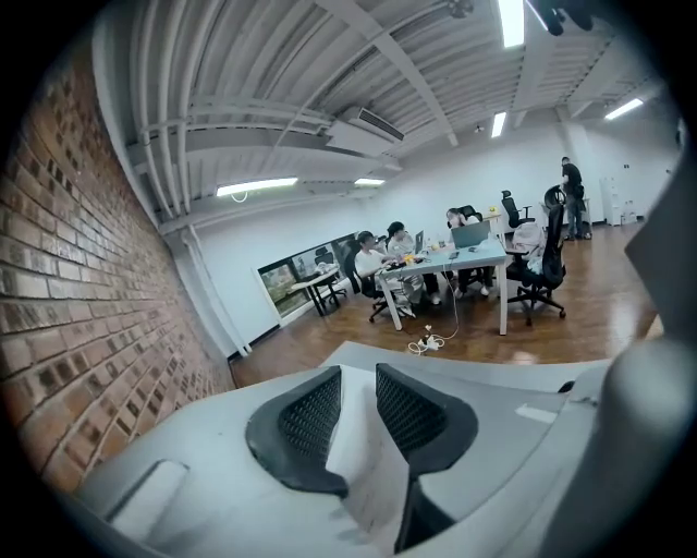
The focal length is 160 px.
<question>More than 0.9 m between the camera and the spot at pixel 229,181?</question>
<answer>yes</answer>
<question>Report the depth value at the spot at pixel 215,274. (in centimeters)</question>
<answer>251.1 cm</answer>
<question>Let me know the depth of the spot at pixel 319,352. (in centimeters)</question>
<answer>205.5 cm</answer>
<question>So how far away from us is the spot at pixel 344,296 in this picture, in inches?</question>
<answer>148.9 in</answer>
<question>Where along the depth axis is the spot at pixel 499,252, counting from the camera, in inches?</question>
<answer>39.9 in</answer>
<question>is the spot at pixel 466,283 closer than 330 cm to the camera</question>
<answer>yes</answer>
